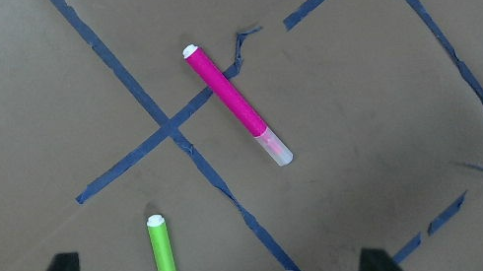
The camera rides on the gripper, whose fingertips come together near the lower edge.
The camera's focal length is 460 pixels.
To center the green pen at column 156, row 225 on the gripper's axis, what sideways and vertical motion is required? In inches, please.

left: 1.4, down: 2.9

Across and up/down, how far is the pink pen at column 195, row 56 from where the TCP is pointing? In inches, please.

left: 0.1, up: 2.8

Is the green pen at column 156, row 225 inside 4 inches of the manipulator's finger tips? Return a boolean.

false

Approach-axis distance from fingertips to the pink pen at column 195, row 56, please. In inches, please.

9.1

